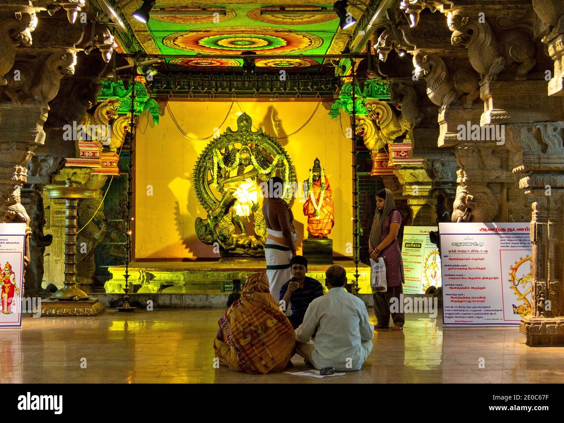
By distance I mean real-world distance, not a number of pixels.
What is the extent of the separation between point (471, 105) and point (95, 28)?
4.64 metres

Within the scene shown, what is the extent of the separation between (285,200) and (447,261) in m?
7.53

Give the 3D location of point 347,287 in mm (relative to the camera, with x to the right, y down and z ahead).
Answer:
(911, 1069, 10241)

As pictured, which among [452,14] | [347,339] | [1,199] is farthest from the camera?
[1,199]

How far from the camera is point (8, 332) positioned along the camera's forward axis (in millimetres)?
7915

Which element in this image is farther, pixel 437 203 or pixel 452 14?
pixel 437 203

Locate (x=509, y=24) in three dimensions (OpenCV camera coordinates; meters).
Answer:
(2.19, -1.80, 7.04)

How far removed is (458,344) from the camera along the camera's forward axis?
697cm

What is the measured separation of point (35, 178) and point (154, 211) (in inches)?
210

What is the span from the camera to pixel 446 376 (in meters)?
5.40

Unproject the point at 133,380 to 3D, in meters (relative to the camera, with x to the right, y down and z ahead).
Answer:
(-1.07, 1.21, 5.27)

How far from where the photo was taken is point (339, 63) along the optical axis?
14233mm

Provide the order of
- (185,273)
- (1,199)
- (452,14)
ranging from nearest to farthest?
(452,14) → (1,199) → (185,273)

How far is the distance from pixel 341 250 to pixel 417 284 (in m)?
3.69

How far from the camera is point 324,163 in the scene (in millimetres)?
16045

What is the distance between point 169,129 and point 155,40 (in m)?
3.30

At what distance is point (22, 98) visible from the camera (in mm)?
8239

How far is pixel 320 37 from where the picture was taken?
1271 centimetres

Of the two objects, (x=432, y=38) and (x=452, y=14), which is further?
(x=432, y=38)

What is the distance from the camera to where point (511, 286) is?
7785 millimetres

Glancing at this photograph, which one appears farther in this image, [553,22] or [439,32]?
[439,32]

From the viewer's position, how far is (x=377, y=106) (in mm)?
12451

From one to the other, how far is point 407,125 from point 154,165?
6350 mm
